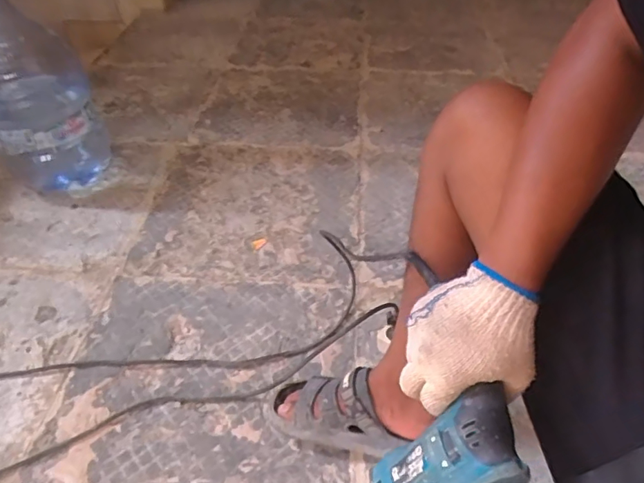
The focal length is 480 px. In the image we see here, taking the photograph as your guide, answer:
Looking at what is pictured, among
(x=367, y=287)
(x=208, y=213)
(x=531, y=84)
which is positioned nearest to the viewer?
(x=367, y=287)

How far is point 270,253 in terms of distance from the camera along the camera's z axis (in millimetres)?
1056

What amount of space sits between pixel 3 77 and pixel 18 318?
0.492 m

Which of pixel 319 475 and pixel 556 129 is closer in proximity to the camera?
pixel 556 129

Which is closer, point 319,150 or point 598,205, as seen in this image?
point 598,205

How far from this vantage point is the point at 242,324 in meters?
0.920

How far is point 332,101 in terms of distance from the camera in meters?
1.570

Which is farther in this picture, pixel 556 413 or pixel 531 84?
pixel 531 84

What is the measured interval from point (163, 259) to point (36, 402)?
352 mm

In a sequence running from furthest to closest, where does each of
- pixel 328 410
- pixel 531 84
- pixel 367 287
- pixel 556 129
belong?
pixel 531 84 > pixel 367 287 > pixel 328 410 > pixel 556 129

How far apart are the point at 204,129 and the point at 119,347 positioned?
74.6cm

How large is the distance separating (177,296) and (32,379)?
27.6cm

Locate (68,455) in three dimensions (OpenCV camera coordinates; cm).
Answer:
(-38.5, 32.3, 74.3)

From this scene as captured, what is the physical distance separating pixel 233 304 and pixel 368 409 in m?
0.377

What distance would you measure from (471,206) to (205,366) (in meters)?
0.567

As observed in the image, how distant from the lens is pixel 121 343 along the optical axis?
89.3 cm

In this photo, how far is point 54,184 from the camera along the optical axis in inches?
46.64

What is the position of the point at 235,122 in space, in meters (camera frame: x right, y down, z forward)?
(-0.261, -0.360, 1.441)

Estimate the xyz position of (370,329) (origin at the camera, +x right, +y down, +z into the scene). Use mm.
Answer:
(91, 166, 911)

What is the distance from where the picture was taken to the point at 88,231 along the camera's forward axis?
3.633ft

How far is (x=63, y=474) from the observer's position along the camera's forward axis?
723 mm

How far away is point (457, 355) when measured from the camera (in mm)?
411

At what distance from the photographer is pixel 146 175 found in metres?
1.275
